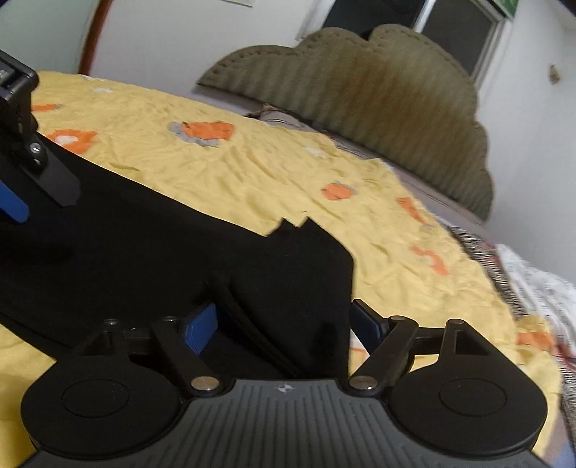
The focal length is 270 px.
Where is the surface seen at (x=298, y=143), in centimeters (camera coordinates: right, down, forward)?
(3.3, -23.7, 62.2)

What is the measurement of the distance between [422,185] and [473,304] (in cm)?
119.0

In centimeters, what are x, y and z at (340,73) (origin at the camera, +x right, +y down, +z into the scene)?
(27.1, -82.8, 112.0)

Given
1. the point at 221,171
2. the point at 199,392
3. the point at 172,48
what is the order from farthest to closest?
1. the point at 172,48
2. the point at 221,171
3. the point at 199,392

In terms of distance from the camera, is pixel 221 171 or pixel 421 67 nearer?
pixel 221 171

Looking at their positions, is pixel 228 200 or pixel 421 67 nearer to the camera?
pixel 228 200

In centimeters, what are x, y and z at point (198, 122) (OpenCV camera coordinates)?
(-16.8, -23.1, 46.7)

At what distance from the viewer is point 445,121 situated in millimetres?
1246

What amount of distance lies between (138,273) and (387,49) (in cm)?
146.7

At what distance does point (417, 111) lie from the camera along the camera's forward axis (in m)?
1.226

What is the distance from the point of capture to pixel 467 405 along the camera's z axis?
4.1 cm

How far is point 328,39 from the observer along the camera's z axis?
40.17 inches

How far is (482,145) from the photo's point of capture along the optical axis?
4.357 ft

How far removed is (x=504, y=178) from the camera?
4.862 feet

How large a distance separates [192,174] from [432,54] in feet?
4.913

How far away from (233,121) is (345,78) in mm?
871

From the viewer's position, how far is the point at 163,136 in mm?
346

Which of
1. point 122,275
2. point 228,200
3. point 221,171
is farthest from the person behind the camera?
point 221,171

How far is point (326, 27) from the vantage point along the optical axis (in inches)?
39.23

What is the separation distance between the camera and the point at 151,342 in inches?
3.12

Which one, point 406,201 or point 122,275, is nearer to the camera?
point 122,275

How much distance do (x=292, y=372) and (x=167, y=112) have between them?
51.6 centimetres

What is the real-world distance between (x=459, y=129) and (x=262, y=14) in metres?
1.278
